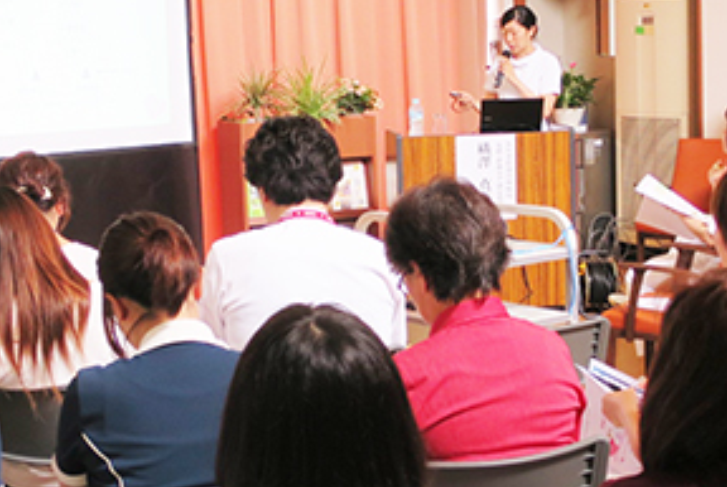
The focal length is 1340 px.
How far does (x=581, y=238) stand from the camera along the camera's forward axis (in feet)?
25.1

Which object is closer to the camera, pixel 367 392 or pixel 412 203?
pixel 367 392

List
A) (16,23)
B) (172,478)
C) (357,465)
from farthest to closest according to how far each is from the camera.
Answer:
(16,23) > (172,478) > (357,465)

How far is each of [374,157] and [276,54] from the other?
2.69ft

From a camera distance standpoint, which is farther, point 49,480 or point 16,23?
point 16,23

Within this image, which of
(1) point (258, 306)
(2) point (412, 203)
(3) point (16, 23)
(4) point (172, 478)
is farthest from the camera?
(3) point (16, 23)

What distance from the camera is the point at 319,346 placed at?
148 cm

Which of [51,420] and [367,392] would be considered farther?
[51,420]

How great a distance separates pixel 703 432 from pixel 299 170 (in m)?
2.21

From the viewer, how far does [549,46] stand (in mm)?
8557

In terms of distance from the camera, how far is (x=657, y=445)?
61.2 inches

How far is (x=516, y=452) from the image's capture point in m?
2.24

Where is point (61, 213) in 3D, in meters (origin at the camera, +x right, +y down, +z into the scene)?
(-0.83, -0.08, 3.74)

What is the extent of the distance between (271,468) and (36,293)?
1.46m

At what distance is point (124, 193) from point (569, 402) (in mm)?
4394

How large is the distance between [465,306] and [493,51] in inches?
238

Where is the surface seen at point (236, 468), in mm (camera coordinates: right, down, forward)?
(-142, 251, 1491)

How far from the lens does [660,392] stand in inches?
62.5

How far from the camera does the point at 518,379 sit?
2256mm

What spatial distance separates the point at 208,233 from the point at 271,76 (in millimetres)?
905

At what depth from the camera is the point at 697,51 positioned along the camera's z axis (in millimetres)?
7589

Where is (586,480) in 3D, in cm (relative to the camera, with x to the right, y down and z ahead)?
(37, 39, 217)

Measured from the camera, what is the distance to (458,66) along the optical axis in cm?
821
